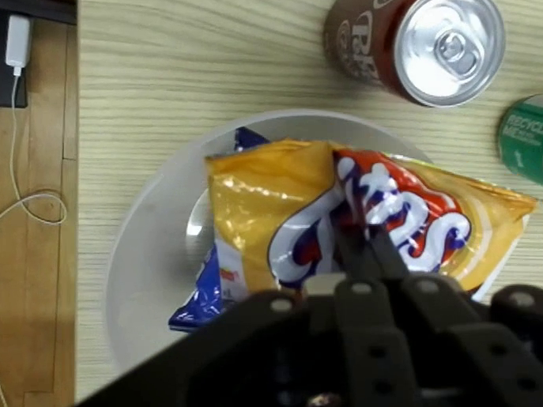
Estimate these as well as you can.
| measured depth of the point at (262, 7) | 33.9 cm |
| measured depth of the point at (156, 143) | 35.1 cm |
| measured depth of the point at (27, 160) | 113.6 cm |
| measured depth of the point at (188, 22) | 33.4 cm |
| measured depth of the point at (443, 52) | 26.0 cm |
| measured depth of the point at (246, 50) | 34.5 cm |
